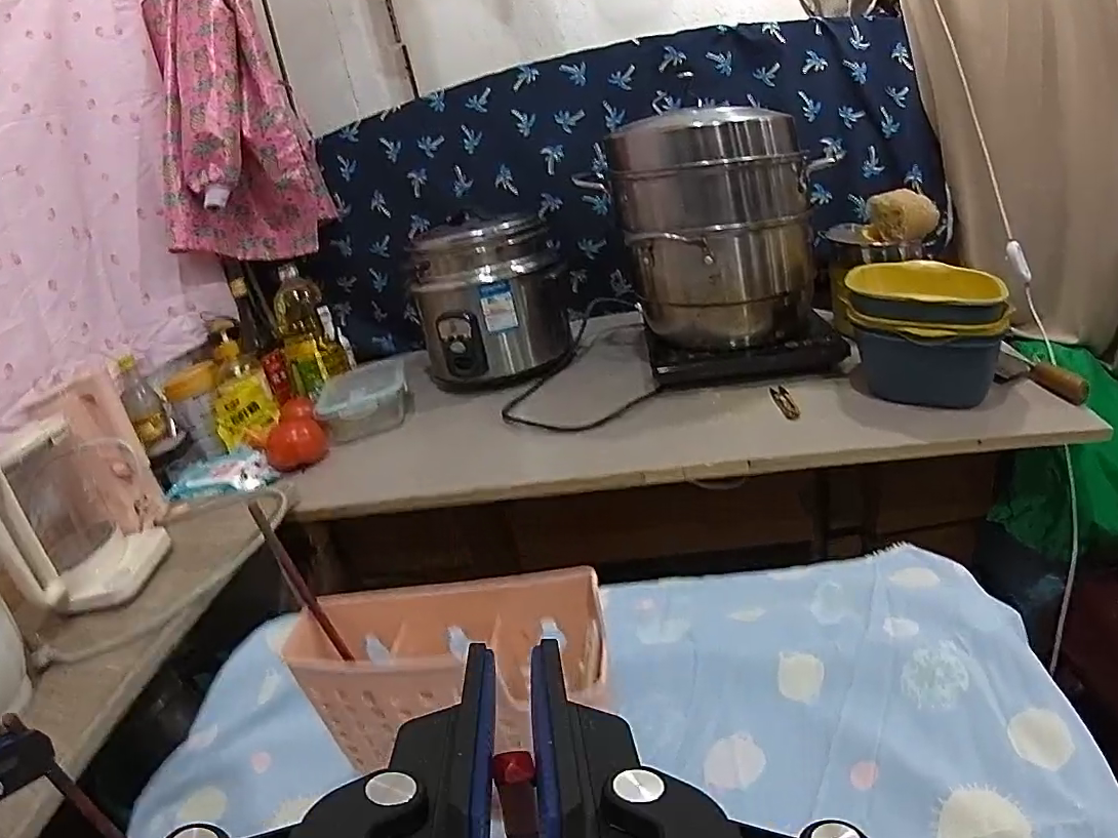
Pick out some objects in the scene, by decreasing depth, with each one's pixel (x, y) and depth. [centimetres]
cooking oil bottle: [314, 353]; 107.8 cm
cooking oil bottle: [148, 412]; 97.0 cm
silver rice cooker: [488, 294]; 92.0 cm
yellow plastic basin: [924, 292]; 70.8 cm
stainless steel steamer pot: [711, 203]; 70.4 cm
blue plastic basin: [951, 372]; 60.8 cm
pink plastic basket: [406, 668]; 32.1 cm

